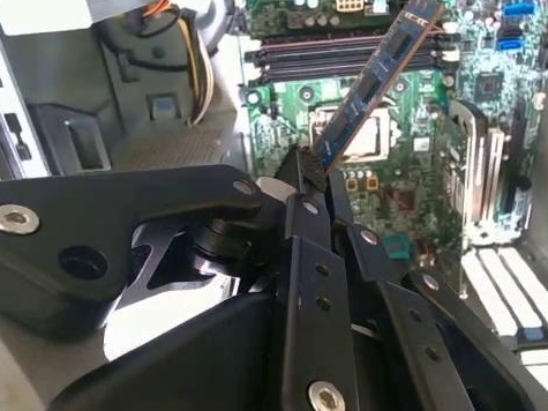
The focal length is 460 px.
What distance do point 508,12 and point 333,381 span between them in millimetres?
353

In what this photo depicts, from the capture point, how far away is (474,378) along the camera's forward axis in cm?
9.3

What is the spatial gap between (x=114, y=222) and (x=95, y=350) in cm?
2.2

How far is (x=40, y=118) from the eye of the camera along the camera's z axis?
0.234 meters

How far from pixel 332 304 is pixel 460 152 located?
27.6 cm

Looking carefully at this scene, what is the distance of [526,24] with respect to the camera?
33.4cm

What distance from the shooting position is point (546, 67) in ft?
1.116

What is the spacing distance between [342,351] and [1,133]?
0.219 metres

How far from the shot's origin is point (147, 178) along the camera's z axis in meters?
0.095

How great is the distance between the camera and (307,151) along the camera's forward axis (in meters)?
0.160

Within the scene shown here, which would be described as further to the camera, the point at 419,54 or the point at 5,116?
the point at 419,54

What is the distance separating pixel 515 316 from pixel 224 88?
0.976 ft

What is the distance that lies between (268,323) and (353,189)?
0.330 metres

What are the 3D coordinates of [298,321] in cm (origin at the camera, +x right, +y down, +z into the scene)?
(0.4, 1.9, 7.5)

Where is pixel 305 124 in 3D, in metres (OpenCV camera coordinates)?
(0.026, -0.068, 0.380)

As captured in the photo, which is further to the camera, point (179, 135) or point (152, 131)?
point (152, 131)

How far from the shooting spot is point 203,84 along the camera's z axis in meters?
0.360

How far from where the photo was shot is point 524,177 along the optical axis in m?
0.393

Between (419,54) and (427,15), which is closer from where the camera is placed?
(427,15)

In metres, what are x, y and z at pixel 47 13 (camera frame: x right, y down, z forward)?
(-0.101, -0.086, 0.206)

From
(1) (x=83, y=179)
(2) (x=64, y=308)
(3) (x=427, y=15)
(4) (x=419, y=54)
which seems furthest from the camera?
(4) (x=419, y=54)

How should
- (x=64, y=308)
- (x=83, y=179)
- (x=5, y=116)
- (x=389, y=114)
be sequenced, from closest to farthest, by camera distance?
(x=64, y=308)
(x=83, y=179)
(x=5, y=116)
(x=389, y=114)

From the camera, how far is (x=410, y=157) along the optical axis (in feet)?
1.285
